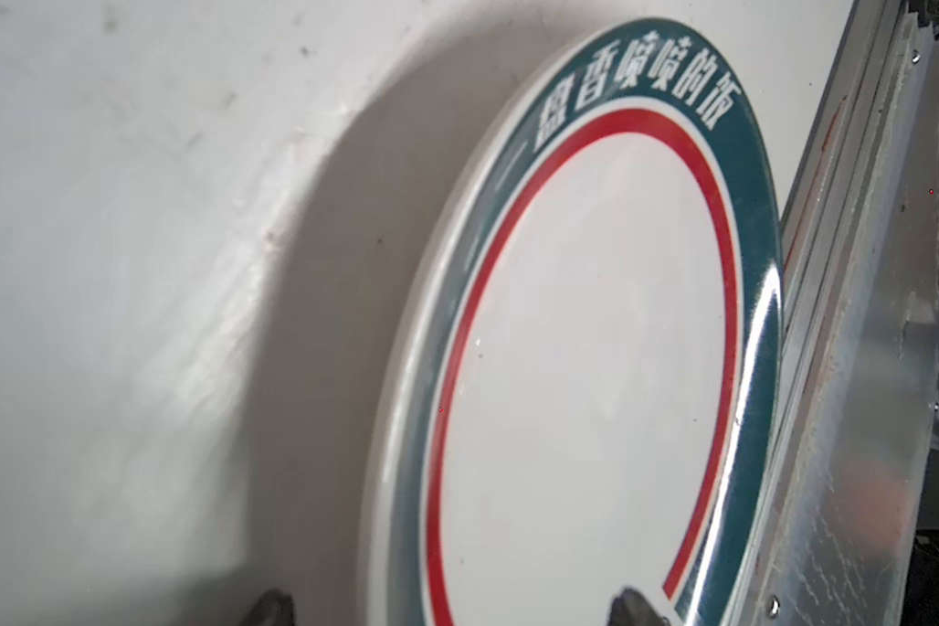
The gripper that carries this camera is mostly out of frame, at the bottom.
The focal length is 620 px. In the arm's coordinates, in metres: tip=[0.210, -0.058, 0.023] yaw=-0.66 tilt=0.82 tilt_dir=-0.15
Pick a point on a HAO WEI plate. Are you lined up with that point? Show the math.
HAO WEI plate: at (575, 412)
Spot straight below the gripper: (410, 599)
Offset right in the picture ~ 0.059 m
Offset up in the picture ~ 0.013 m
Picture right, in the arm's axes = (cos(yaw), sin(yaw)) = (cos(-0.66), sin(-0.66)) = (0.790, -0.613)
Picture up, in the arm's axes = (-sin(yaw), cos(yaw)) = (0.613, 0.790)
Move = offset right * picture right + offset up * picture up = 0.059 * (0.790, -0.613) + 0.013 * (0.613, 0.790) = (0.055, -0.026) m
Goal = tip + move = (0.210, -0.058) + (0.055, -0.026) = (0.265, -0.084) m
Distance to move = sqrt(0.055**2 + (-0.026)**2) = 0.061 m
Lined up (within 0.02 m)? 0.061 >= 0.02, so no
